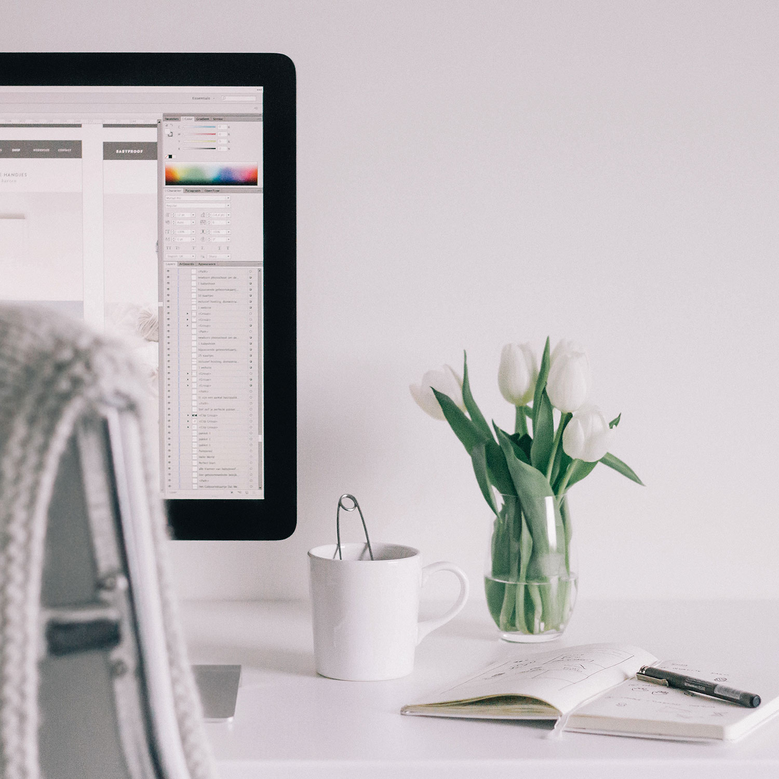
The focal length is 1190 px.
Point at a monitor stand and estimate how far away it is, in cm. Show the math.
Pixel: (217, 690)
Edges: (216, 665), (220, 721)
Size in the image = √((220 - 216)² + (721 - 665)²) = 56 px
Actual size ≈ 4.0 cm
Depth = focal length · actual size / size in the image = 1190 · 4.0 / 56 = 85.0 cm
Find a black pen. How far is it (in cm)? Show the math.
Pixel: (696, 685)
Edges: (639, 670), (759, 701)
Size in the image = √((759 - 639)² + (701 - 670)²) = 124 px
Actual size ≈ 8.6 cm
Depth = focal length · actual size / size in the image = 1190 · 8.6 / 124 = 82.5 cm
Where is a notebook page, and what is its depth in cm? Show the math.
Pixel: (553, 674)
Edges: (424, 701), (654, 659)
Size in the image = √((654 - 424)² + (701 - 659)²) = 234 px
Actual size ≈ 16.6 cm
Depth = focal length · actual size / size in the image = 1190 · 16.6 / 234 = 84.4 cm
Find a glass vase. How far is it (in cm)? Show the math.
Pixel: (531, 570)
Edges: (528, 640), (534, 505)
Size in the image = √((534 - 528)² + (640 - 505)²) = 135 px
Actual size ≈ 11.3 cm
Depth = focal length · actual size / size in the image = 1190 · 11.3 / 135 = 99.6 cm
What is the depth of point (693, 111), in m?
1.145
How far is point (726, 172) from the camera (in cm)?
114.8
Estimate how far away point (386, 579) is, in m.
0.879
